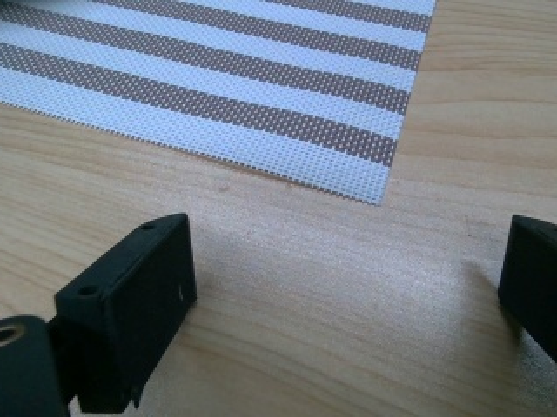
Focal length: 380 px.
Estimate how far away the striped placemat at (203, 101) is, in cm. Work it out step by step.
Real size ≈ 14.3 cm
Edges: (2, 101), (406, 101)
Size in the image = 406 - 2 = 404 px
Distance from the camera = focal length × real size / size in the image = 380 × 14.3 / 404 = 13.5 cm
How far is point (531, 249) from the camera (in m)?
0.077
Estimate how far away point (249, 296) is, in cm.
10.0
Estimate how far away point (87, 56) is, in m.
0.144
